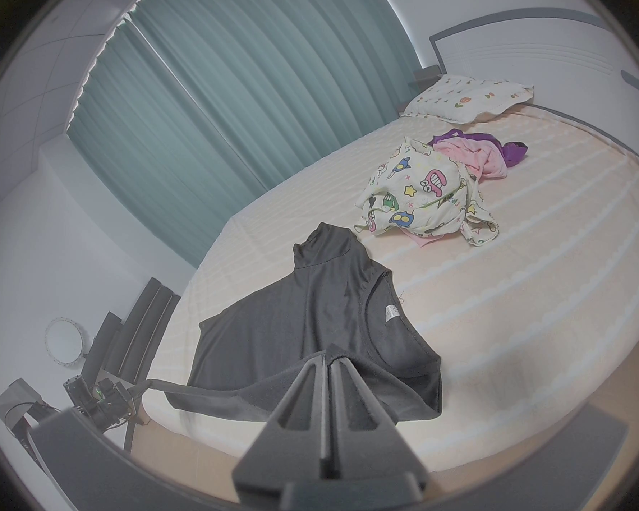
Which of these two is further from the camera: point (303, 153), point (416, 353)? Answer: Point (303, 153).
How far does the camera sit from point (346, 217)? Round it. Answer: 20 in.
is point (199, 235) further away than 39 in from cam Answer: Yes.
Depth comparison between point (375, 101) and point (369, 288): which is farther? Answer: Point (375, 101).
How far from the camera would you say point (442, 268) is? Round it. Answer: 11 in.
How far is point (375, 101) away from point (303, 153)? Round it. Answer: 29 in.
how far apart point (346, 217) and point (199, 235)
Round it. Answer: 86 in.
